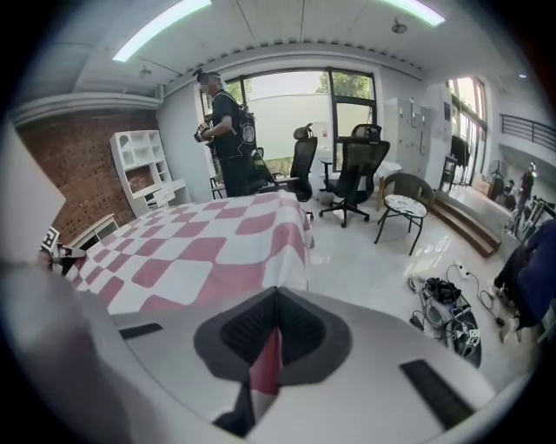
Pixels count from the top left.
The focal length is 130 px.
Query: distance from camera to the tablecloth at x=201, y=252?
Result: 21.4 cm.
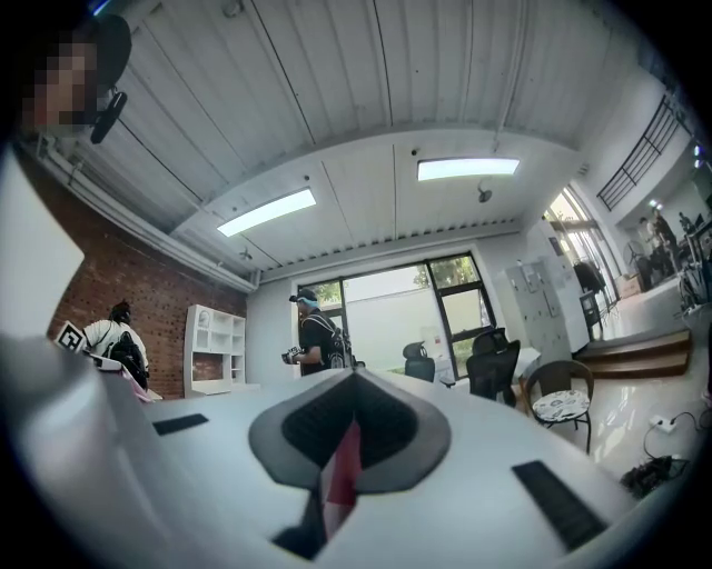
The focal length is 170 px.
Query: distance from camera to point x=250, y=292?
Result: 328.5 cm.
